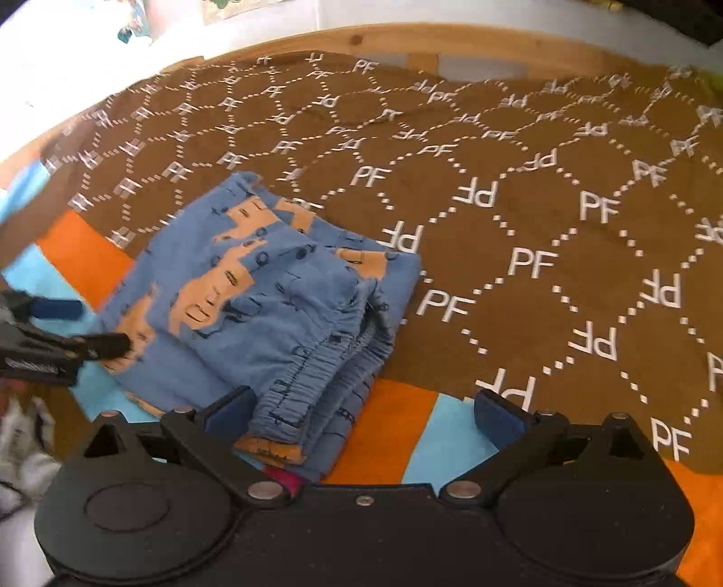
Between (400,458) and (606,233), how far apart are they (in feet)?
0.64

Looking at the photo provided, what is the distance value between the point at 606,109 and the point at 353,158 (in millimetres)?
280

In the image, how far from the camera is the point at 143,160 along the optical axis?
12.90 inches

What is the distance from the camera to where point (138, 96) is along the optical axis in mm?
354

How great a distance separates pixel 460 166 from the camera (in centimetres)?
25.9

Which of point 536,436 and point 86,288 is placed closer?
point 536,436

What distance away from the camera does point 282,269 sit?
0.19 metres

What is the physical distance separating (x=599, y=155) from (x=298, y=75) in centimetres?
43.8

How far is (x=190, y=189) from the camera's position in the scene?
13.04 inches

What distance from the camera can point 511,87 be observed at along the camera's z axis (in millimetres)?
332

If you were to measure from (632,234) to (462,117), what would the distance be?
0.24m

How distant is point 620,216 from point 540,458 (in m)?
0.21

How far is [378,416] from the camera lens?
0.504 ft

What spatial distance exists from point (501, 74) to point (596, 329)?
0.42m

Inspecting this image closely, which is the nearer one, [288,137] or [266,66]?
[288,137]

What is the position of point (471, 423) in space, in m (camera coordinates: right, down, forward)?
(0.047, 0.050, 0.140)

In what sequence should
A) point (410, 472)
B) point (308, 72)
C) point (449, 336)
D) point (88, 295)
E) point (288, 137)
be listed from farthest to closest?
1. point (308, 72)
2. point (288, 137)
3. point (88, 295)
4. point (449, 336)
5. point (410, 472)

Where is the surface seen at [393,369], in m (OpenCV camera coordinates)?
(0.015, 0.030, 0.176)

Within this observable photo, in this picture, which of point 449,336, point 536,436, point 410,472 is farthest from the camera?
point 449,336

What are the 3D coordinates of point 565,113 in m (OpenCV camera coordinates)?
(0.208, -0.207, 0.261)

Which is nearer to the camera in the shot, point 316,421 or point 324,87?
point 316,421

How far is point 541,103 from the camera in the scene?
0.985 ft

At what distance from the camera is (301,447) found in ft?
0.41
